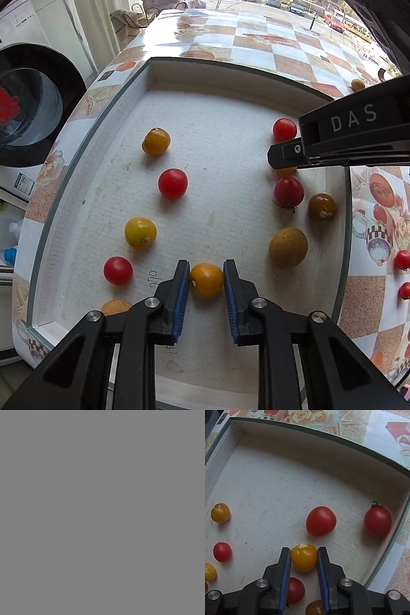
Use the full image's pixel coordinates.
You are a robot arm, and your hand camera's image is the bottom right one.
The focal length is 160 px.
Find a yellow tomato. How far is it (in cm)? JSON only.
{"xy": [304, 557], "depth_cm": 11.3}
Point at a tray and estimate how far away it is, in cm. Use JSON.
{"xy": [296, 439], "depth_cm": 13.7}
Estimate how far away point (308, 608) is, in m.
0.109
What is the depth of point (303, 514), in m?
0.140
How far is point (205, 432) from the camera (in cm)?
63.0
